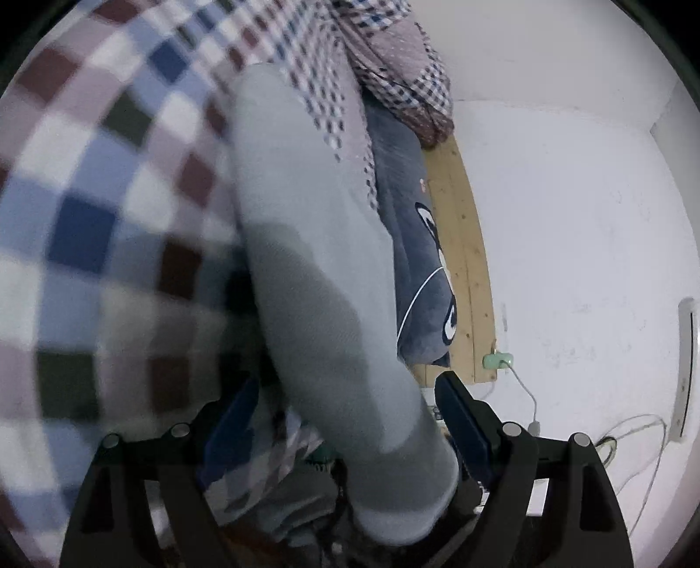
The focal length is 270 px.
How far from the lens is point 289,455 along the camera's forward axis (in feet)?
0.652

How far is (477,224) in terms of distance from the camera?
1.016 m

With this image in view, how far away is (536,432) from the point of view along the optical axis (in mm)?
599

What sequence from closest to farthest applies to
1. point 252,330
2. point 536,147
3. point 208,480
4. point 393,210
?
1. point 208,480
2. point 252,330
3. point 393,210
4. point 536,147

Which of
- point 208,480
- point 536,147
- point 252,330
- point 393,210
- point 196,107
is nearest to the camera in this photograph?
point 208,480

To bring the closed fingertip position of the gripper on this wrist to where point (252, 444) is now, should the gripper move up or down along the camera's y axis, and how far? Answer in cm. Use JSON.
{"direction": "down", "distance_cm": 6.1}

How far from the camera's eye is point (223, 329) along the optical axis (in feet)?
0.439

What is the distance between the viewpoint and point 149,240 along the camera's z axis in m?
0.087

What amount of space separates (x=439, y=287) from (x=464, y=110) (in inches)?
43.77

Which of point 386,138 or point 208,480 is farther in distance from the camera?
point 386,138

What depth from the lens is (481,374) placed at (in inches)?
36.57

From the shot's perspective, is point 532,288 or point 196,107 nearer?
point 196,107

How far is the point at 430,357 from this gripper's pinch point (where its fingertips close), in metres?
0.707

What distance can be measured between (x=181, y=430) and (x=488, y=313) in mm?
1095

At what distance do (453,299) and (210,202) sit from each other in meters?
0.795

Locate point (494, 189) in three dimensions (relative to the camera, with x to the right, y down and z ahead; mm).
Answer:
(684, -505, 1013)

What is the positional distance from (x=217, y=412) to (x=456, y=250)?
3.590 ft

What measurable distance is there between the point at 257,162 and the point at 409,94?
3.034 feet

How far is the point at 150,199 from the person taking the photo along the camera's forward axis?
8.5cm

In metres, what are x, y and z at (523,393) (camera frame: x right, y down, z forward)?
(0.746, 0.393, 0.888)

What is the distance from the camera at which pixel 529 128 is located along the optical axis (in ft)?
3.144

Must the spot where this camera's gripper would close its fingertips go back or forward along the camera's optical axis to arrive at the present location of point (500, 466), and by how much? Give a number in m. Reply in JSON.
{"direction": "back", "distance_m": 0.074}

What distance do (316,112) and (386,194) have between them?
0.514 metres

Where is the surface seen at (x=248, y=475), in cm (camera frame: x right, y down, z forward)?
(-6.4, 11.8, 14.2)

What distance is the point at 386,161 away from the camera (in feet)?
2.733

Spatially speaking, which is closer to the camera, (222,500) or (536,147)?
(222,500)

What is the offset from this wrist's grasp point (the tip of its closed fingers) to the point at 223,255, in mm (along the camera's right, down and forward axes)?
(-67, -59, 5)
